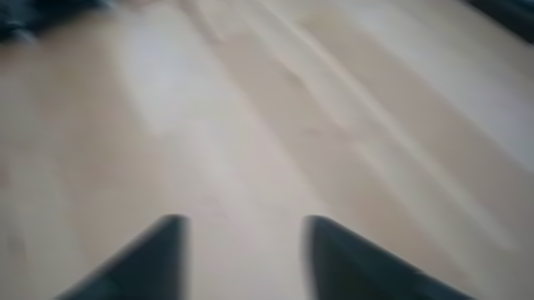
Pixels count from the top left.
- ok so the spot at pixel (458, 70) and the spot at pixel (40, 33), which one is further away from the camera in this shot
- the spot at pixel (40, 33)
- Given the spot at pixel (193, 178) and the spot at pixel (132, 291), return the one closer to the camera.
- the spot at pixel (132, 291)
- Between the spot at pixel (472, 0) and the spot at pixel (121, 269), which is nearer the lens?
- the spot at pixel (121, 269)
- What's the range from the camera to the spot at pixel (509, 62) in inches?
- 16.7 inches
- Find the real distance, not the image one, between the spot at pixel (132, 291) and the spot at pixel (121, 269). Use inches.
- 0.3 inches
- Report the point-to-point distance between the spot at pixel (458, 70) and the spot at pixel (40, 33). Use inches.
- 18.2 inches
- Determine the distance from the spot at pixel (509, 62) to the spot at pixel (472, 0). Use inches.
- 3.3 inches
